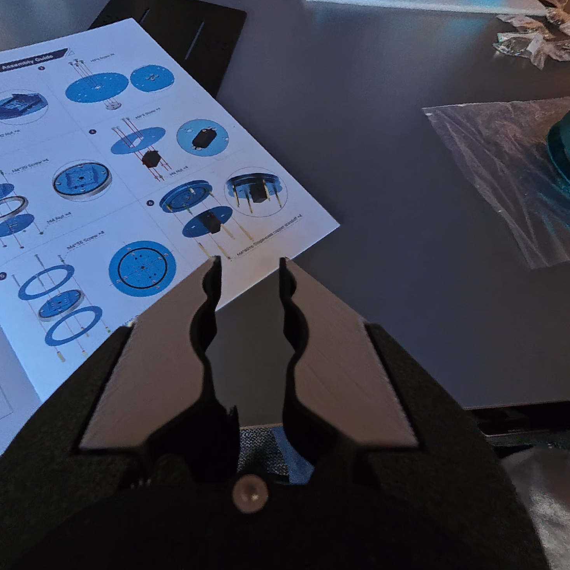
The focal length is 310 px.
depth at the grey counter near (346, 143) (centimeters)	27.1
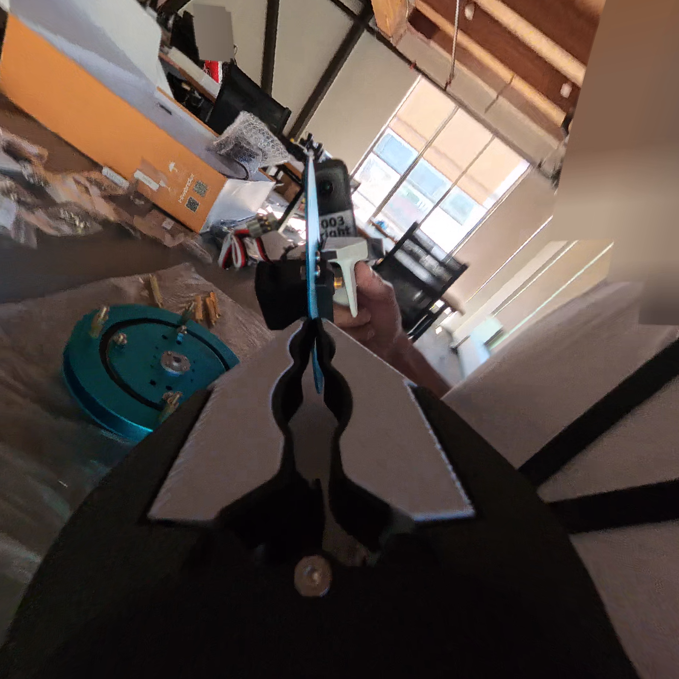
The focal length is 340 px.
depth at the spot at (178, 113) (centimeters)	70.0
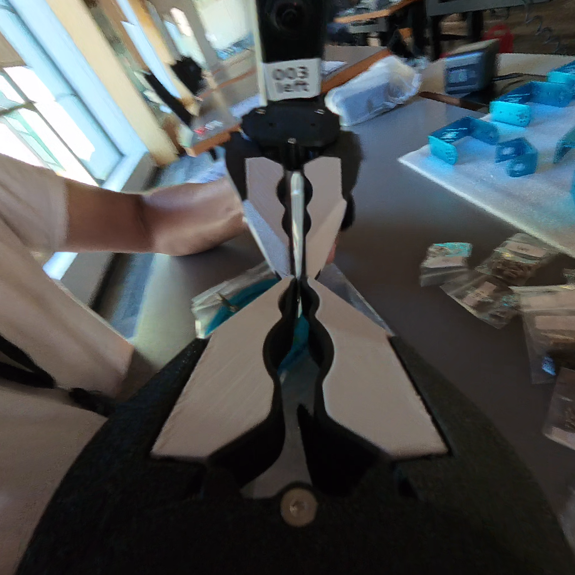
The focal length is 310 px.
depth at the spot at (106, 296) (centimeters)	241.6
